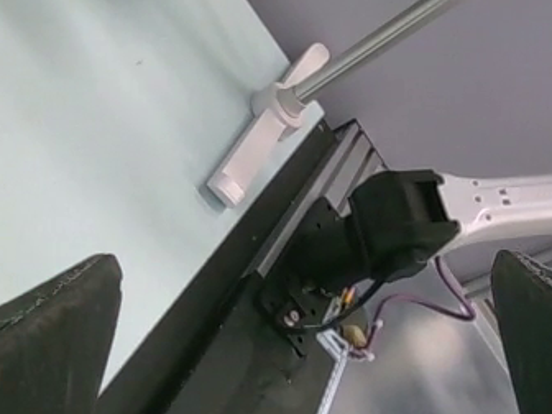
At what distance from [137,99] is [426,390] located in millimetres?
445

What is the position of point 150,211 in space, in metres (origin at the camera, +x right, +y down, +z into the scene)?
(-0.096, 0.003, 0.502)

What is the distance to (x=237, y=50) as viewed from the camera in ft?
2.37

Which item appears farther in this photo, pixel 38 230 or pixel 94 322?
pixel 38 230

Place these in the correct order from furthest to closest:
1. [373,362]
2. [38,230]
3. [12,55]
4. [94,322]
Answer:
[373,362] → [12,55] → [38,230] → [94,322]

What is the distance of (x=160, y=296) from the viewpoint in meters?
0.47

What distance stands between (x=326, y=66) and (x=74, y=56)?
0.26 meters

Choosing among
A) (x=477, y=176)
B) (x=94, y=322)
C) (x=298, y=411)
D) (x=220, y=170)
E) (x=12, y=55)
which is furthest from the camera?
(x=477, y=176)

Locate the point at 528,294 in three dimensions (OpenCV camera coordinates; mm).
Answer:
(49, 17, 122)

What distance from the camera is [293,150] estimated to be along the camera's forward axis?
73.3cm

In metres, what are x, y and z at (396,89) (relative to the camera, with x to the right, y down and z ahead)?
(0.162, -0.157, 0.848)

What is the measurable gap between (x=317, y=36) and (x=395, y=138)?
17.5 centimetres

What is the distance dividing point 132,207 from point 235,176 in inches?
4.57

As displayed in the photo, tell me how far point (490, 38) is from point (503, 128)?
0.12 meters

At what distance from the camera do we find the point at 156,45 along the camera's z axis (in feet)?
1.98

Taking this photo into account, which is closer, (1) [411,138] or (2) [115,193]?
(2) [115,193]

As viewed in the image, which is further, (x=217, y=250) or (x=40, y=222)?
(x=217, y=250)

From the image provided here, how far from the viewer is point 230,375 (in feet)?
1.60

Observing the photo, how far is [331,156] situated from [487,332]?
0.38 m

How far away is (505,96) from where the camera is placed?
2.641 feet

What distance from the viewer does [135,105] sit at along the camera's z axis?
0.54 metres

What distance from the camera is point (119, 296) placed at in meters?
0.15

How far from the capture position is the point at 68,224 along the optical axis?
1.429 feet
